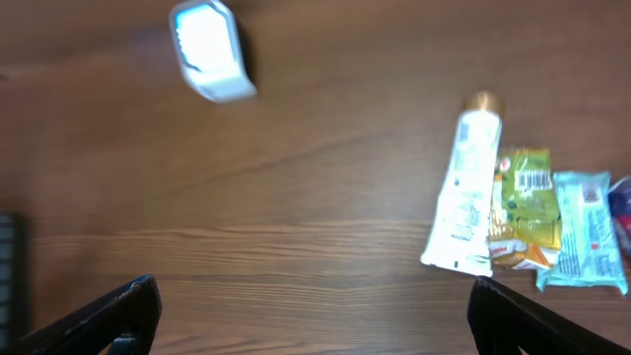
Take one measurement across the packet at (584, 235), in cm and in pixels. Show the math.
True size ≈ 12.4 cm
Endpoints: (582, 286), (587, 174)
Apparent size = sqrt((587 - 582)^2 + (286 - 174)^2) = 112 px
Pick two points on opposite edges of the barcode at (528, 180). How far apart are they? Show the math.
True size ≈ 3.4 cm
Endpoints: (516, 180), (550, 180)
Apparent size = 550 - 516 = 34 px
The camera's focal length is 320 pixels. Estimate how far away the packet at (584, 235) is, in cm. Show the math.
Depth = focal length * true size / apparent size = 320 * 12.4 / 112 = 35.4 cm
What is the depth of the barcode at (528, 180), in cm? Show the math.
Depth = focal length * true size / apparent size = 320 * 3.4 / 34 = 32.0 cm
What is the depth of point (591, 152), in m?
0.373
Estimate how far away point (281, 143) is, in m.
0.500
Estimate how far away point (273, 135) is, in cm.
50.6
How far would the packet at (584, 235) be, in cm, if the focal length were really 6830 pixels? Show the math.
Depth = focal length * true size / apparent size = 6830 * 12.4 / 112 = 756.2 cm
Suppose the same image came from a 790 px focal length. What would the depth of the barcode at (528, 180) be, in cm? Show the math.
Depth = focal length * true size / apparent size = 790 * 3.4 / 34 = 79.0 cm
